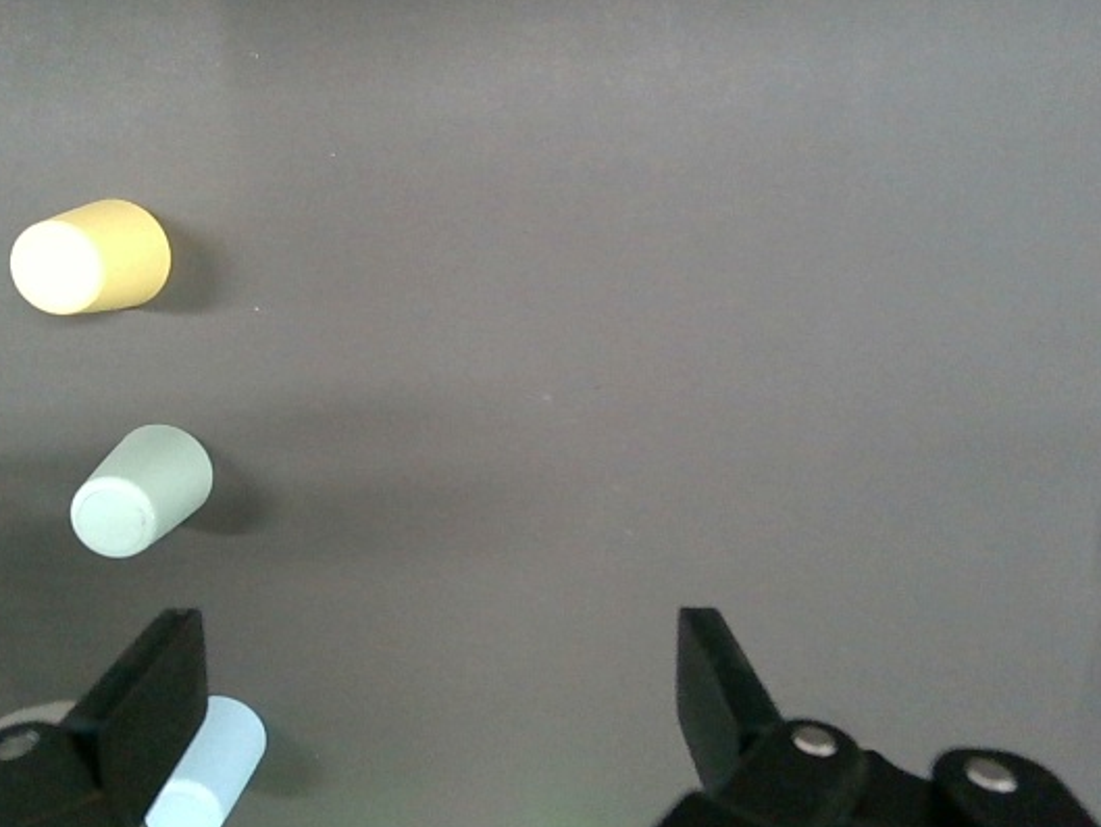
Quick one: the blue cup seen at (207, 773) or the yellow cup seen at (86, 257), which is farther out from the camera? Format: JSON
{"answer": "blue cup"}

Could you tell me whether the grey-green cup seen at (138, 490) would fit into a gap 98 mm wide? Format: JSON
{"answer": true}

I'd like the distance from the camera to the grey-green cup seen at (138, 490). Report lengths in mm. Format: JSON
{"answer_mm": 516}

